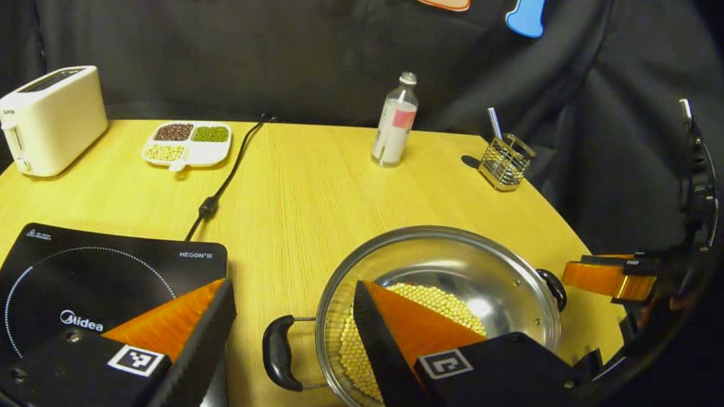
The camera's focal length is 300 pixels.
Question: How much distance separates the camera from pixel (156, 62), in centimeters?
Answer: approximately 43.9cm

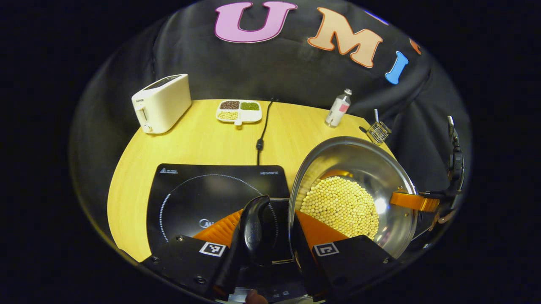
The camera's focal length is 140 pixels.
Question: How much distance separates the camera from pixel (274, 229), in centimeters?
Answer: approximately 16.3cm

